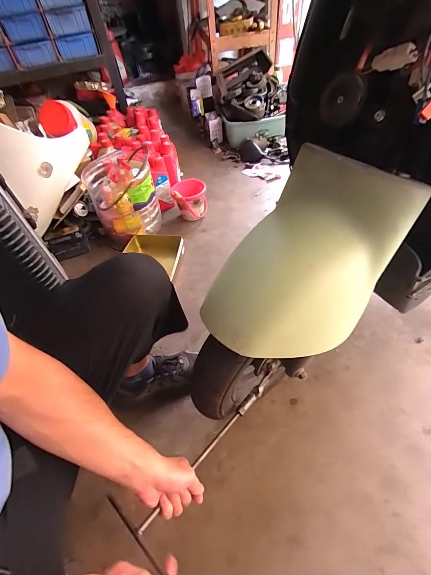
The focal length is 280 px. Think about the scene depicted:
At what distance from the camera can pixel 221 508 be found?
0.607 meters

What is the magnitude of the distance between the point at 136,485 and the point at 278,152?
170.4 centimetres

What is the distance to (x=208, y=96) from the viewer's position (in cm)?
193.1

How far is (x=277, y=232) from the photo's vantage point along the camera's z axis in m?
0.447

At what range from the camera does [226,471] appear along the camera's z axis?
65.1 cm

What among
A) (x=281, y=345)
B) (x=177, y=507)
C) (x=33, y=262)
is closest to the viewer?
(x=281, y=345)

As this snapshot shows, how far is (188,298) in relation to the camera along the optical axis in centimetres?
101.1

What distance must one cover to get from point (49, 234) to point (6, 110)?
23.77 inches

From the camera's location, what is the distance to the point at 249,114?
157.9cm

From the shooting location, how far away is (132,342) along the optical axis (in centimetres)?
43.5

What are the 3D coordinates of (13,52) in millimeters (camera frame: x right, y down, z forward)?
(-1060, -1227, 1495)

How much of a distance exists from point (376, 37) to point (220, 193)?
3.703 ft

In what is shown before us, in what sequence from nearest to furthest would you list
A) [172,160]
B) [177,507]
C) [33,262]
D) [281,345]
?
[281,345], [177,507], [33,262], [172,160]

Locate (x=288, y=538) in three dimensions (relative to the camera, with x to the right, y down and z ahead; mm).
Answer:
(148, 511, 564)

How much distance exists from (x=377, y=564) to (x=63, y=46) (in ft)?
7.813

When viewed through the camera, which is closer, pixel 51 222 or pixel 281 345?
pixel 281 345

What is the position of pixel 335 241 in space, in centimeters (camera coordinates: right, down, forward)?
(16.9, -6.5, 40.0)

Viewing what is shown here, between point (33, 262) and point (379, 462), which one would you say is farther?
point (33, 262)

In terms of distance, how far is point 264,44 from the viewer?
5.347 ft

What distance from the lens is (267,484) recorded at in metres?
0.628

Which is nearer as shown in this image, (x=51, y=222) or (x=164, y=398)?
(x=164, y=398)

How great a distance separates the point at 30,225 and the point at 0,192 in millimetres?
125

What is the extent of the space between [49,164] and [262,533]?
1.290 metres
